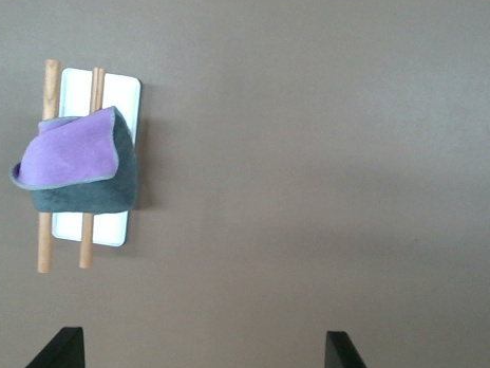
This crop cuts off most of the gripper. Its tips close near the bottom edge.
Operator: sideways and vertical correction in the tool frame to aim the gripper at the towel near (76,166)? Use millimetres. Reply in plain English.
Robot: The sideways and vertical offset from the gripper's axis to the towel near (76,166) is 154 mm to the left and 71 mm up.
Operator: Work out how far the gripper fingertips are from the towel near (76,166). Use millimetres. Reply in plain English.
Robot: The distance separating the towel near (76,166) from the fingertips is 322 mm.
